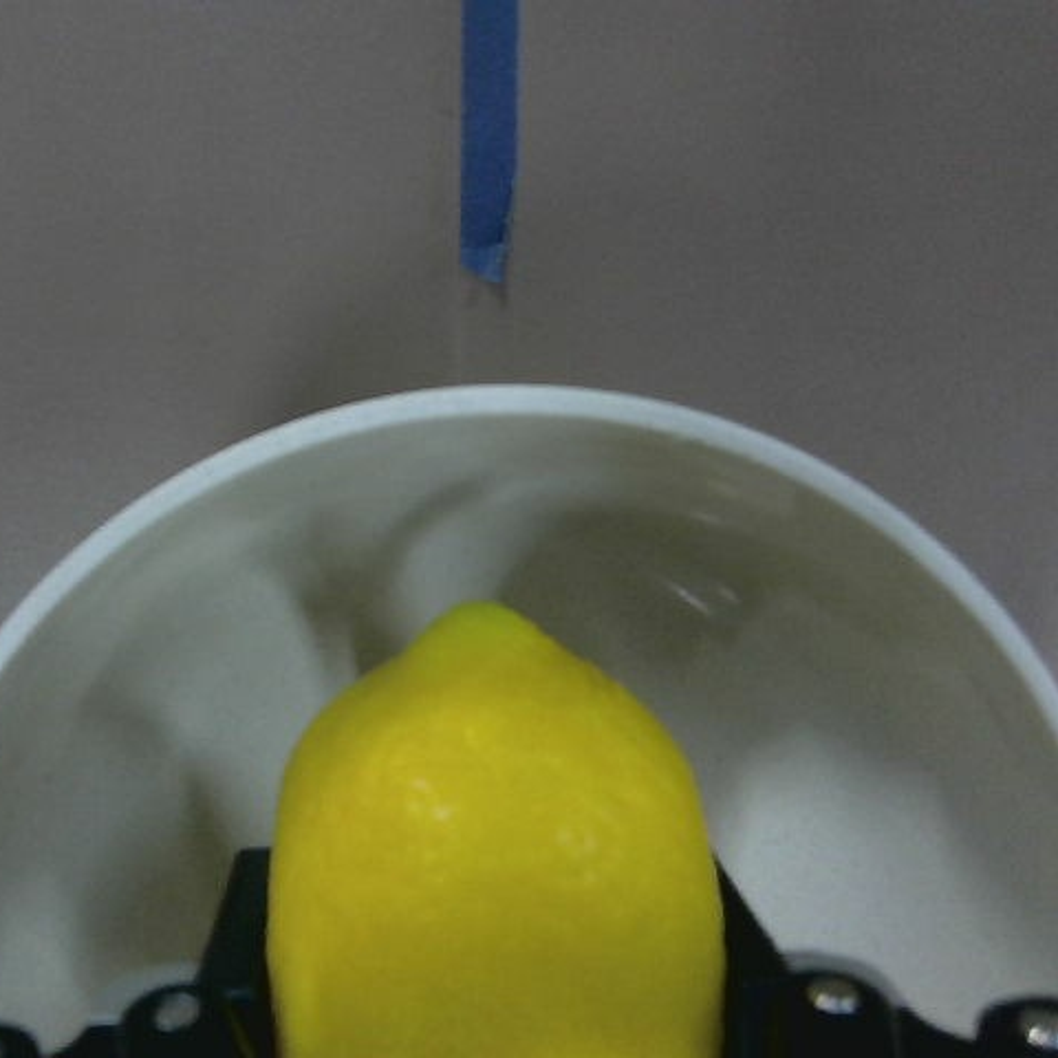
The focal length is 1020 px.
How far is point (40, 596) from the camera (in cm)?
17.4
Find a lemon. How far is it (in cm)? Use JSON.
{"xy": [494, 882], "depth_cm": 11.8}
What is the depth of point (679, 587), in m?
0.188
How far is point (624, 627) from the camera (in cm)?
18.9
